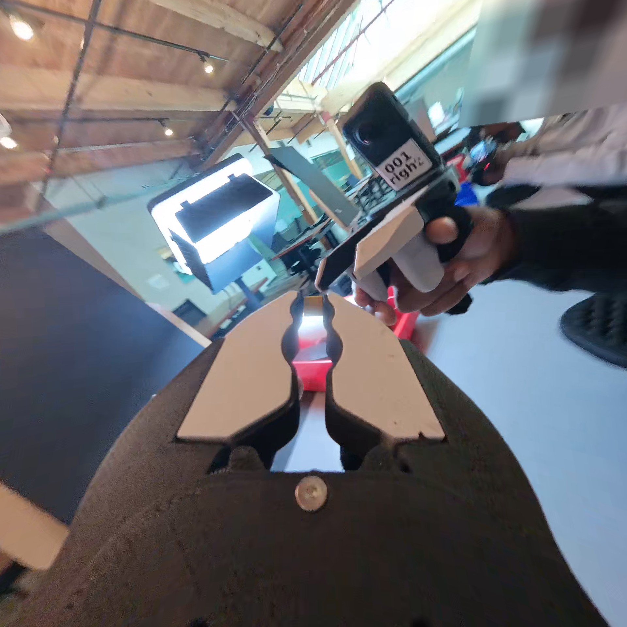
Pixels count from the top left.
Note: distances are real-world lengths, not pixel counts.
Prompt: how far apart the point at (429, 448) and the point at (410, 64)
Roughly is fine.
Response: Roughly 703 cm

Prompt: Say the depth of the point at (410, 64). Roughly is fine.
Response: Roughly 495 cm

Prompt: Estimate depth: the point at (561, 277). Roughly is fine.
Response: Roughly 24 cm

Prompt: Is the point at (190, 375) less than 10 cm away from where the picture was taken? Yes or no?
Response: Yes

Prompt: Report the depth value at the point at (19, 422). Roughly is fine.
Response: Roughly 34 cm

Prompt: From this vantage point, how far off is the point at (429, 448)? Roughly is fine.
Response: Roughly 6 cm

